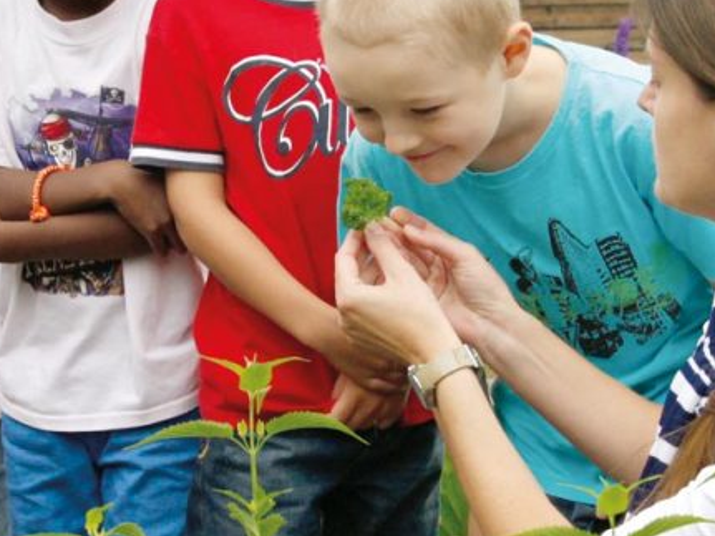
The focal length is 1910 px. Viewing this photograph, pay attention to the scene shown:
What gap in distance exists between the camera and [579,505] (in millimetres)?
2705

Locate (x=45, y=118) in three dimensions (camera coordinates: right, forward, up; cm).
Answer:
(-50, 303, 24)

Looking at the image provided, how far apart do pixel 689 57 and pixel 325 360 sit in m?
0.99

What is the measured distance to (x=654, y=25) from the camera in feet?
6.87

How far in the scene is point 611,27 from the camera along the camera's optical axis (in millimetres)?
16345

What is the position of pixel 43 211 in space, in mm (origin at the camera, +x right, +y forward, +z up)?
(-482, 2924, 87)

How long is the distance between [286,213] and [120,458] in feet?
1.54

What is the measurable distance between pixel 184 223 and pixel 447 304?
0.51 metres

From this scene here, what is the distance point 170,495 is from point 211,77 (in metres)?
0.65

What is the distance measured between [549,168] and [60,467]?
945 mm

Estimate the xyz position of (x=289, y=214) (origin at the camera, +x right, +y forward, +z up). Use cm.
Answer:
(-10, 287, 8)

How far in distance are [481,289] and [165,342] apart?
69cm

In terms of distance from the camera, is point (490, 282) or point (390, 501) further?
point (390, 501)

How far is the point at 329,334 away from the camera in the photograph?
8.97ft

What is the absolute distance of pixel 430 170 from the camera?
2508mm

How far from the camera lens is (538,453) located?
2.74 meters

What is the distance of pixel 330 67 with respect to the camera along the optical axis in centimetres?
247

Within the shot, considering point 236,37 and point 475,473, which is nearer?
point 475,473

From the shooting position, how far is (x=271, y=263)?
9.15 feet

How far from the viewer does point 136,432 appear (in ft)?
9.77
